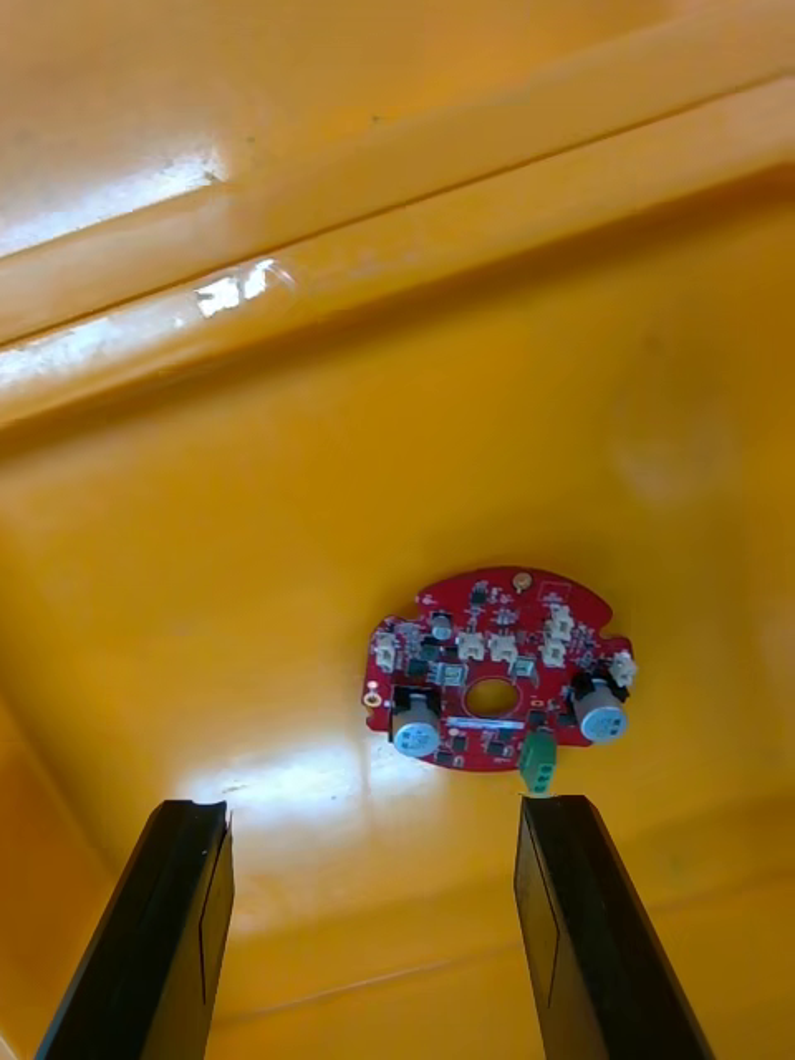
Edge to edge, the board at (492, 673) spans 9 centimetres.
